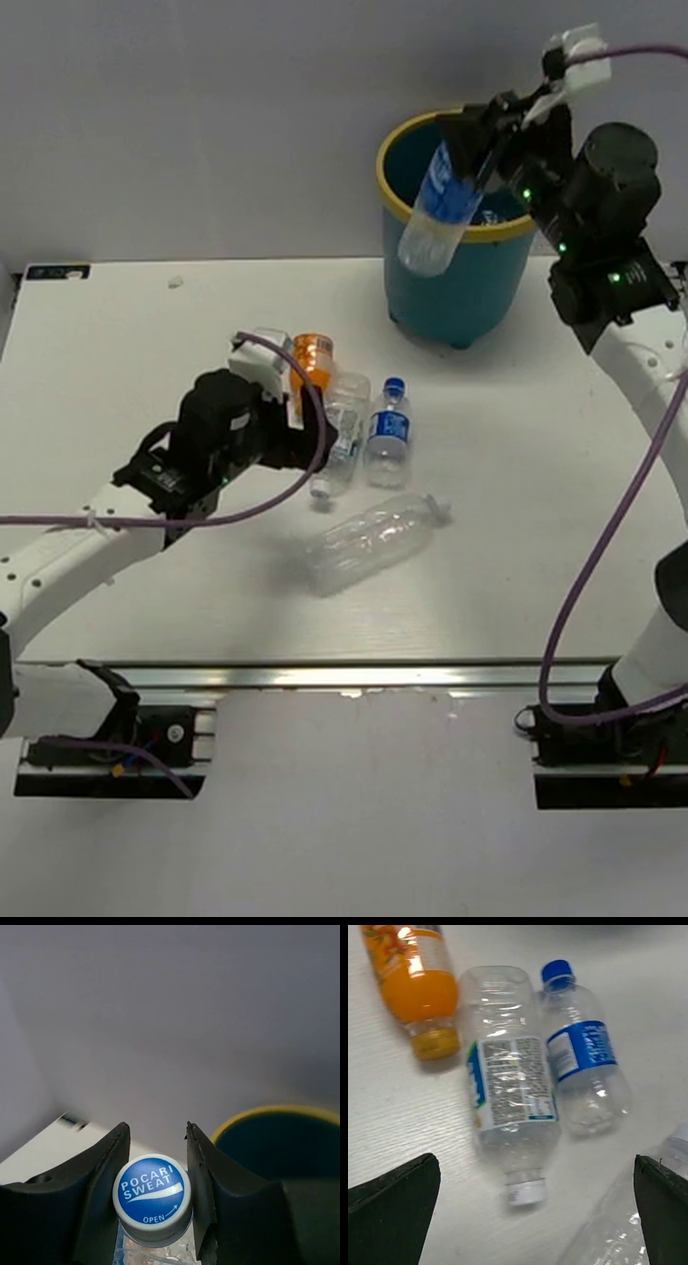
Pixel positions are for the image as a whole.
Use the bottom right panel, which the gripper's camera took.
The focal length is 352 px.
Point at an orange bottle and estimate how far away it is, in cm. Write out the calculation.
Position in the image: (416, 978)
Opposite edges: (380, 990), (451, 968)
Size in the image = √((451 - 380)² + (990 - 968)²) = 74 px
True size ≈ 5.8 cm
Depth = focal length × true size / size in the image = 352 × 5.8 / 74 = 27.6 cm
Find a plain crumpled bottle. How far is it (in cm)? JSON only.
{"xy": [612, 1258], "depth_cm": 31.8}
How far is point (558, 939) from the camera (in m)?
0.381
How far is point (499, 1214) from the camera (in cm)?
30.3
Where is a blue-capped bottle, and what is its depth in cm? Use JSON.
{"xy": [582, 1063], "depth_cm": 29.3}
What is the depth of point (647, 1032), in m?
0.383
